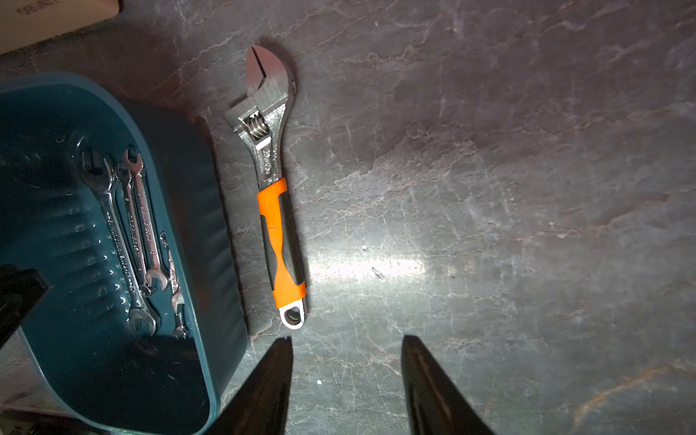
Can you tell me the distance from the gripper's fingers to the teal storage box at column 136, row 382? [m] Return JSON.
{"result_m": 0.260}
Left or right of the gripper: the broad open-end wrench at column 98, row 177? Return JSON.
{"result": "left"}
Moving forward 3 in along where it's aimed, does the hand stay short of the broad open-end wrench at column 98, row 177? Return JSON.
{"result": true}
